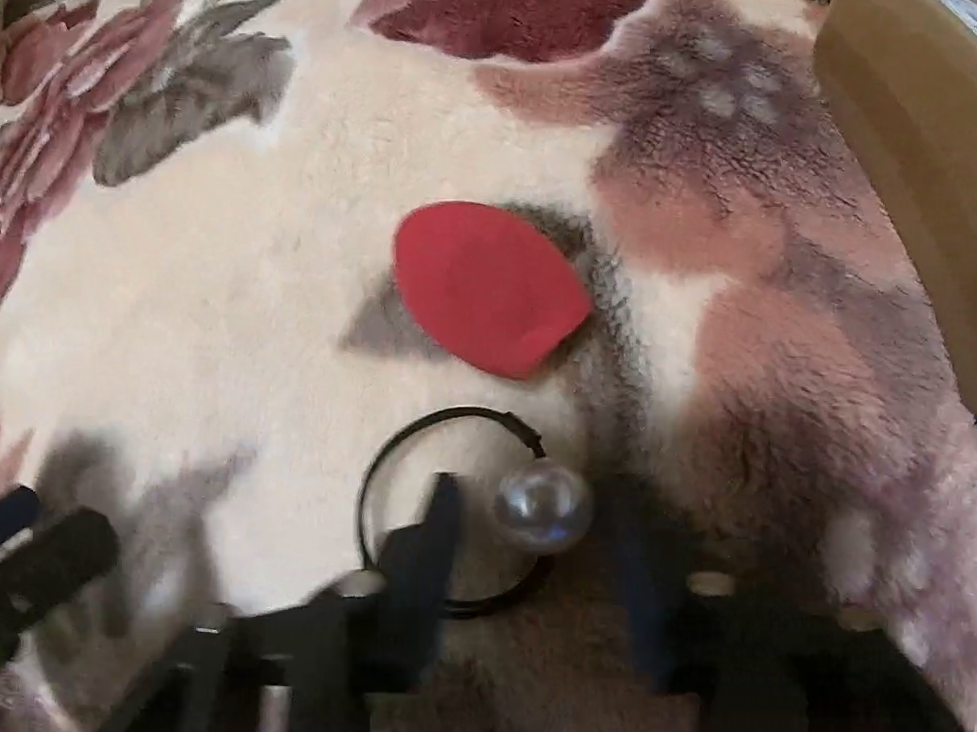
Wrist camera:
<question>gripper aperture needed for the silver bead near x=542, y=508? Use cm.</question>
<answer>2.3 cm</answer>
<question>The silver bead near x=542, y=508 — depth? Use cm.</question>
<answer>10.5 cm</answer>
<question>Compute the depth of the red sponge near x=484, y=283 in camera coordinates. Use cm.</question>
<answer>11.3 cm</answer>
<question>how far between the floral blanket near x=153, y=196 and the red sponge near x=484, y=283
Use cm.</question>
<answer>22.4 cm</answer>
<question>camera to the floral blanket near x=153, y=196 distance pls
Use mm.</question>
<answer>199 mm</answer>
